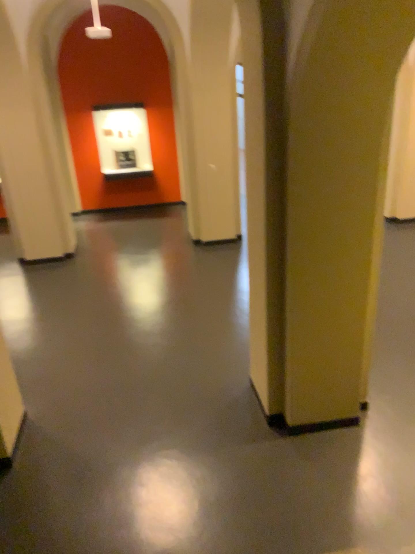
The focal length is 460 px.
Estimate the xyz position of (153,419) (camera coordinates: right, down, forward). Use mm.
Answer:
(-420, 1176, 3652)

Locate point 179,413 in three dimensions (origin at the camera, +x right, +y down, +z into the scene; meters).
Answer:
(-0.22, 1.14, 3.70)

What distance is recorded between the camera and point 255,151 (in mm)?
2896

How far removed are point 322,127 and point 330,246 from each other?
0.75 metres

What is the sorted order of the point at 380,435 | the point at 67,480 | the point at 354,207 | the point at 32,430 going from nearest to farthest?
the point at 354,207 < the point at 67,480 < the point at 380,435 < the point at 32,430

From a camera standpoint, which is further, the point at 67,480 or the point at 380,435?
the point at 380,435

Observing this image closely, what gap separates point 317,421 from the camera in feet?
11.5

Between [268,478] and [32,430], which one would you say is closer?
[268,478]

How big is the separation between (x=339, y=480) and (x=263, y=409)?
2.52 feet

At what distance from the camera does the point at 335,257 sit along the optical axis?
3.01 metres

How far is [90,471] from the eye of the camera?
10.5 ft

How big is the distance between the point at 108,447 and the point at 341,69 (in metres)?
2.93

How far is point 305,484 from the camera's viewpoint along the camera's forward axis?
3006 millimetres

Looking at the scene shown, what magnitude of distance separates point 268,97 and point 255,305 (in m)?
1.40

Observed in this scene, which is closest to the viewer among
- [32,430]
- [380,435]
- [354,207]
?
[354,207]

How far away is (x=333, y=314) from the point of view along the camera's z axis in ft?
10.4

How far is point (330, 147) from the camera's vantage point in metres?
2.70

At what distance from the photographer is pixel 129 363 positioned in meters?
4.38

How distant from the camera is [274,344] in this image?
3.35m

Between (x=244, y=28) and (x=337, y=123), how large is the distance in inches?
30.8

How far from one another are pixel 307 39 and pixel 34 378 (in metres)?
3.58

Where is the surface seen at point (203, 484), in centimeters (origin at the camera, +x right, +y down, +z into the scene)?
(-2, 142, 306)

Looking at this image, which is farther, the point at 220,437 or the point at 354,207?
the point at 220,437
